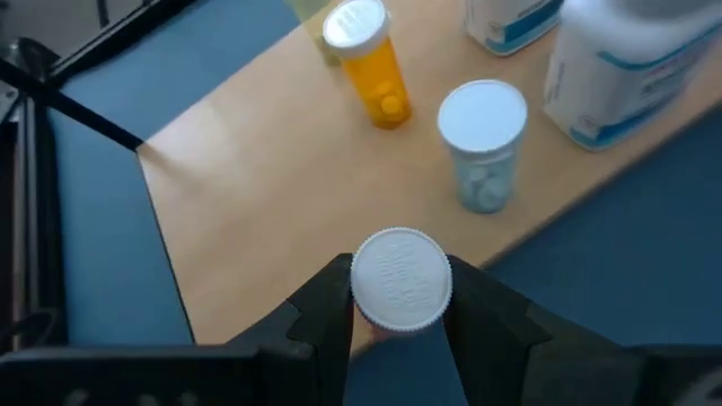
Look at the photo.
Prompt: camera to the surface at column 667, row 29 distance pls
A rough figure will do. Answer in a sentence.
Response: I'd say 10 centimeters.

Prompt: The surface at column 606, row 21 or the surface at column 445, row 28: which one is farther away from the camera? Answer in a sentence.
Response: The surface at column 445, row 28 is deeper.

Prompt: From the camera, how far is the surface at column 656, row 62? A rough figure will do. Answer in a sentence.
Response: The depth is 11 centimeters.

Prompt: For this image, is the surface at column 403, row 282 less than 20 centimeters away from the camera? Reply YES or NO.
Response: YES

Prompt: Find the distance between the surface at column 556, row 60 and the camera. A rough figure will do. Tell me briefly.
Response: About 13 centimeters.

